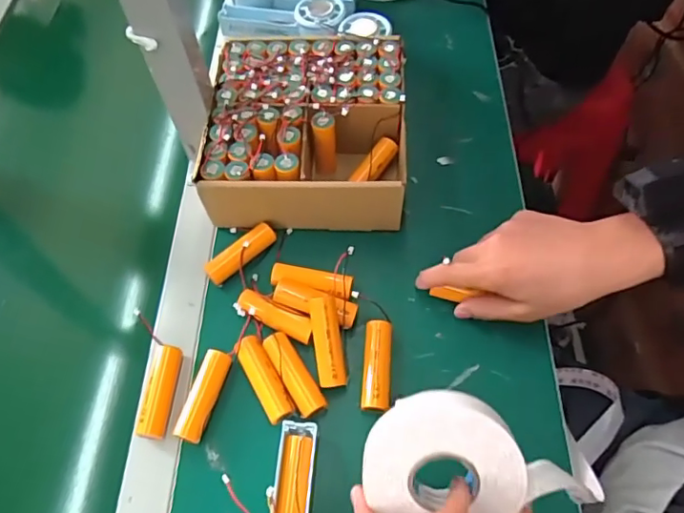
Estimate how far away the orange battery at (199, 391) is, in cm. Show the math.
Edge pixels: (222, 351), (184, 441)
Real size ≈ 7.9 cm
Apparent size = √((222 − 184)² + (441 − 351)²) = 98 px
Focal length ≈ 540 px
Depth = focal length × real size ÷ apparent size = 540 × 7.9 ÷ 98 = 43.5 cm
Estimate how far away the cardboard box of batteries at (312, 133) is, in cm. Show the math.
Edge pixels: (193, 167), (407, 168)
Real size ≈ 21.2 cm
Apparent size = √((407 − 193)² + (168 − 167)²) = 214 px
Depth = focal length × real size ÷ apparent size = 540 × 21.2 ÷ 214 = 53.5 cm
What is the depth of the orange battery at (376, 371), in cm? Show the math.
Edge pixels: (381, 319), (374, 411)
Real size ≈ 7.4 cm
Apparent size = √((381 − 374)² + (411 − 319)²) = 92 px
Depth = focal length × real size ÷ apparent size = 540 × 7.4 ÷ 92 = 43.4 cm
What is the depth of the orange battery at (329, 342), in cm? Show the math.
Edge pixels: (321, 296), (334, 388)
Real size ≈ 7.5 cm
Apparent size = √((334 − 321)² + (388 − 296)²) = 93 px
Depth = focal length × real size ÷ apparent size = 540 × 7.5 ÷ 93 = 43.5 cm
